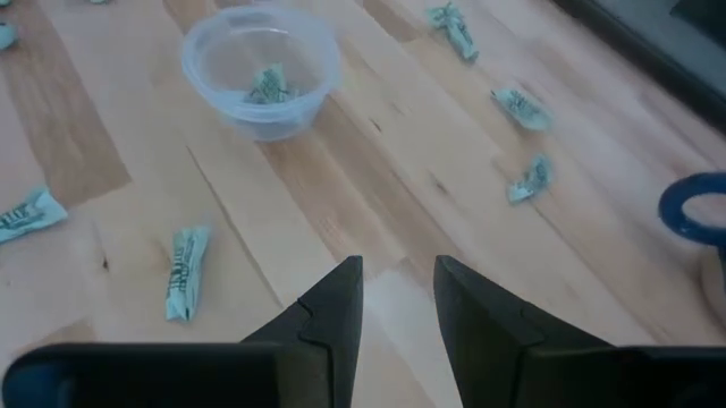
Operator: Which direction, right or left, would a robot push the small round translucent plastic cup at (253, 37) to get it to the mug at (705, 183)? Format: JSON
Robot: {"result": "right"}
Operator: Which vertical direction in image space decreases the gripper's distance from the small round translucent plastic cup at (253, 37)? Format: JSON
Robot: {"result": "up"}
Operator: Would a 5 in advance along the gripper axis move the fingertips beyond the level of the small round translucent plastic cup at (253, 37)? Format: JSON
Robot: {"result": false}
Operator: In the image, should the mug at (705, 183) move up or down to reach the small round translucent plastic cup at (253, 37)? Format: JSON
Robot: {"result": "up"}
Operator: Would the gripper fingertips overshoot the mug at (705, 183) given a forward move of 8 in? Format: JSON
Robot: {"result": true}
